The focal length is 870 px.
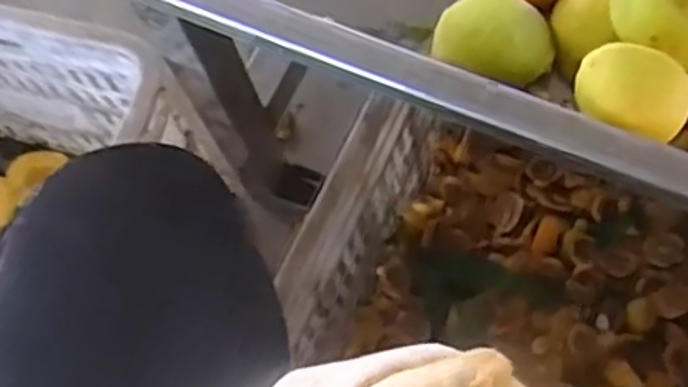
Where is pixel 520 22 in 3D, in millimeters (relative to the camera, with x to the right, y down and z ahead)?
(90, -87, 432)

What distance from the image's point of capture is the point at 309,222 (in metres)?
0.597

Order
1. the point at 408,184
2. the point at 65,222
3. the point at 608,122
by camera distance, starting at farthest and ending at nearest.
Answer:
the point at 408,184, the point at 65,222, the point at 608,122

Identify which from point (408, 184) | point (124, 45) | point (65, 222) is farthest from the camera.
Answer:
point (408, 184)

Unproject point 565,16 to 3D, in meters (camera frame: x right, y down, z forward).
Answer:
(0.118, -0.095, 0.454)

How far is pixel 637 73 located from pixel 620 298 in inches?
13.36

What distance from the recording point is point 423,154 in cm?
73.7

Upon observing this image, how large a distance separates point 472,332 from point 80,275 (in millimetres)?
348

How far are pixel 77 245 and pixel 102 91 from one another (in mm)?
300

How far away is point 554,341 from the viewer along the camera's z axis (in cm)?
69.5

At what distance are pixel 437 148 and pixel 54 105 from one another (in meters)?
0.351

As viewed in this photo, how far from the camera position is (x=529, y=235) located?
0.744 metres

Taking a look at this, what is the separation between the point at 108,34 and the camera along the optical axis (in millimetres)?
666

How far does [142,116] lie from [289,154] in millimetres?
279

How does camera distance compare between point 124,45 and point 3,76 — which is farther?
point 3,76

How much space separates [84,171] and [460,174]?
1.246ft

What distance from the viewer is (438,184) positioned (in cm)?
77.8

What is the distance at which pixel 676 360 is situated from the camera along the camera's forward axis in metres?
0.672

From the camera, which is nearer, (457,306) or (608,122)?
(608,122)

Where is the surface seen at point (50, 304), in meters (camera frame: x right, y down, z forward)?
(-0.150, 0.057, 0.474)

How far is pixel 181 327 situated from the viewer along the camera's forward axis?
19.64 inches

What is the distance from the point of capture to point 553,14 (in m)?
0.457

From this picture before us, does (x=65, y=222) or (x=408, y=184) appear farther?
(x=408, y=184)
